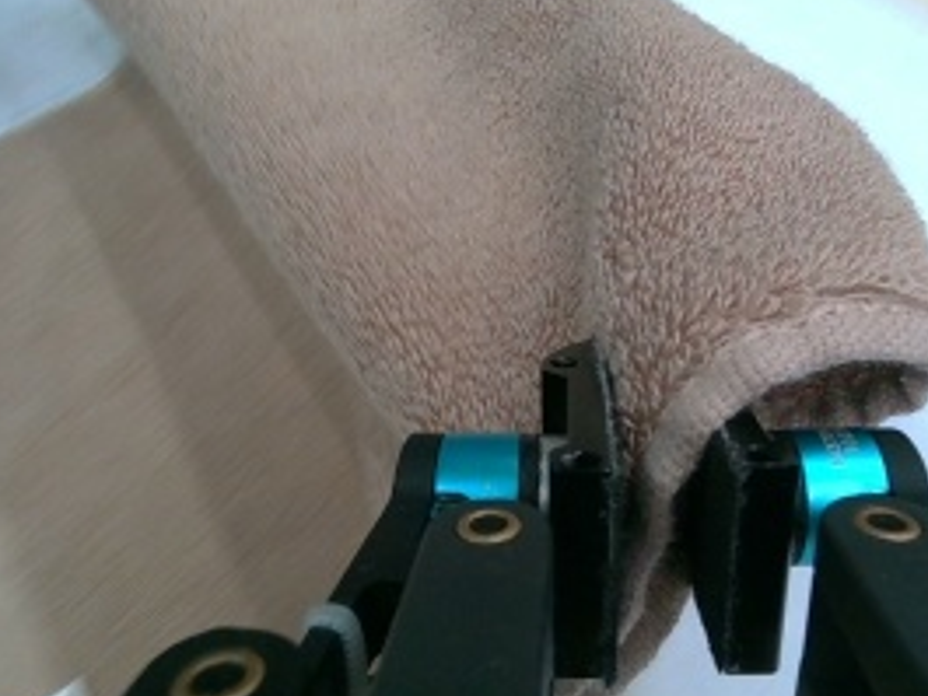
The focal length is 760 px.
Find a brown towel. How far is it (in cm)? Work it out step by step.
Location: (527, 173)
Edge pixels: (330, 338), (684, 15)
Size in the image = √((684 − 330)² + (338 − 15)²) = 479 px
True size ≈ 10.0 cm
Distance from the camera = focal length × true size ÷ size in the image = 760 × 10.0 ÷ 479 = 15.9 cm
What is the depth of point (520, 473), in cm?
8.2
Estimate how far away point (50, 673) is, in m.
0.202
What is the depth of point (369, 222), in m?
0.162
